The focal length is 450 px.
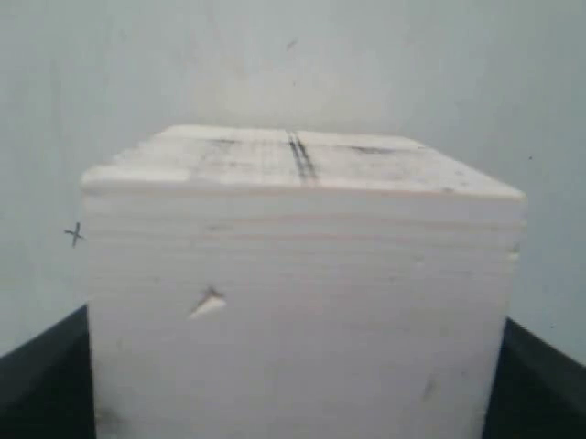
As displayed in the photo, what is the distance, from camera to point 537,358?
0.077 metres

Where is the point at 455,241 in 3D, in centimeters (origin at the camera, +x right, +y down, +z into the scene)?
(2.6, 0.7, 7.3)

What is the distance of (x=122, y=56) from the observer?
155mm

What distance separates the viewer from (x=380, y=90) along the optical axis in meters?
0.162

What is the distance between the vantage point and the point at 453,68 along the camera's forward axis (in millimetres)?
161

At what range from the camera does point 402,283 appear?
0.242ft

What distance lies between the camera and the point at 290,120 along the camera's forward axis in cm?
16.3

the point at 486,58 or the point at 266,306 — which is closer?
the point at 266,306

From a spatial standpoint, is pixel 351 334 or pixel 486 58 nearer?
pixel 351 334

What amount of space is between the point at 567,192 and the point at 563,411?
0.132 meters

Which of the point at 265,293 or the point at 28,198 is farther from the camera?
the point at 28,198

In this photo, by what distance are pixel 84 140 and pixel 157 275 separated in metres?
0.109

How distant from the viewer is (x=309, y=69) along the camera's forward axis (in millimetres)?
159

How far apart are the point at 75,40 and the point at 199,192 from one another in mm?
116

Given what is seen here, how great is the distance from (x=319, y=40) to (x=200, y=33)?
4.1 centimetres

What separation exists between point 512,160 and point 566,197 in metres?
0.027

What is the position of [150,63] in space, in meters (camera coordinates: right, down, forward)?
(-0.048, -0.047, 0.156)

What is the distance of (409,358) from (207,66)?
11.9 centimetres

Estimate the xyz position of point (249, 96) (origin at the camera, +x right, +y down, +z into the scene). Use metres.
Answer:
(-0.015, -0.036, 0.160)

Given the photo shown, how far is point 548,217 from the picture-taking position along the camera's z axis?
0.581 feet

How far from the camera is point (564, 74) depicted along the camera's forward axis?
0.539ft
